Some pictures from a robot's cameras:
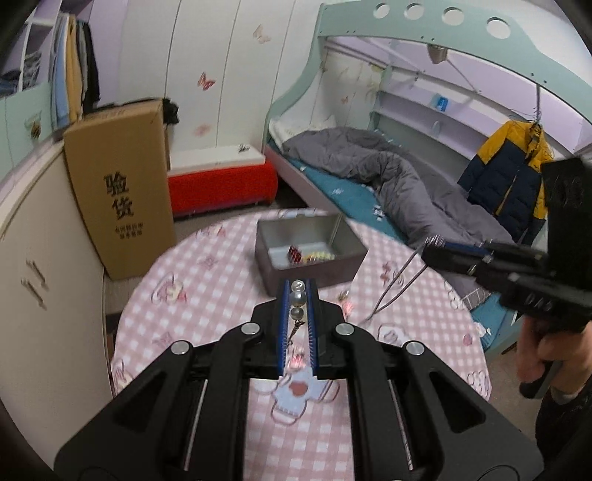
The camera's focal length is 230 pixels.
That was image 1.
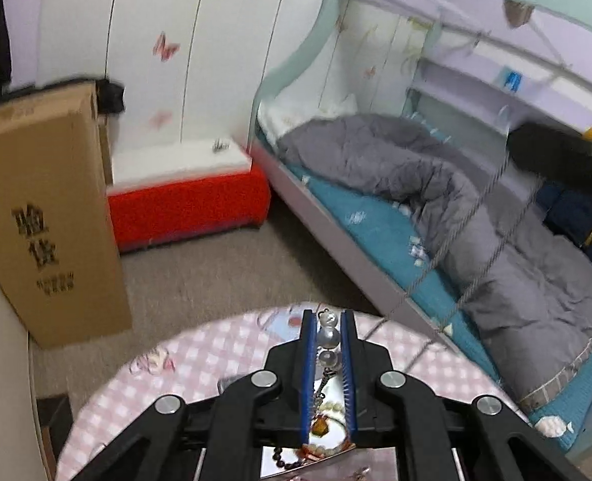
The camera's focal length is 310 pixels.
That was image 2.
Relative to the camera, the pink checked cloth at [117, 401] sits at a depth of 25.4cm.
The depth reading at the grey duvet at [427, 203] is 110.8cm.
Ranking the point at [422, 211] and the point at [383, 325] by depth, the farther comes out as the point at [422, 211].
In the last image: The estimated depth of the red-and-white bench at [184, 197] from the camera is 126.6cm.
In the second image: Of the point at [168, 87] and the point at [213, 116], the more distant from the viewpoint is the point at [213, 116].
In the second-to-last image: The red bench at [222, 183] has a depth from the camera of 135.9cm.
